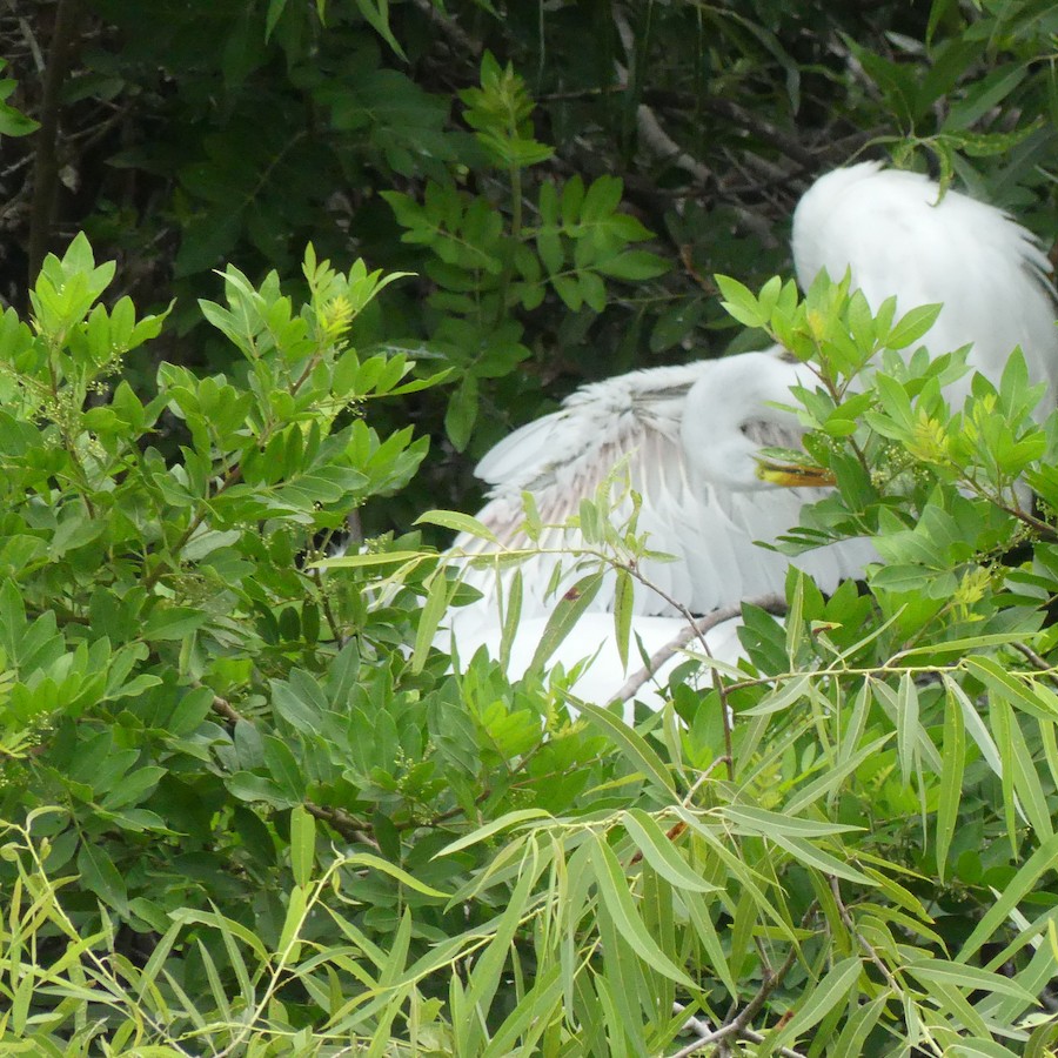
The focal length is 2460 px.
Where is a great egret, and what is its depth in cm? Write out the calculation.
Position in the image: (740, 409)
Endpoints: (447, 637), (1015, 223)
Size in the image = √((1015 - 447)² + (637 - 223)²) = 703 px
True size ≈ 50.0 cm
Depth = focal length × true size / size in the image = 2460 × 50.0 / 703 = 175.0 cm
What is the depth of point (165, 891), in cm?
115.5
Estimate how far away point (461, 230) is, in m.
1.73
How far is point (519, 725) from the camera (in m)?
1.13
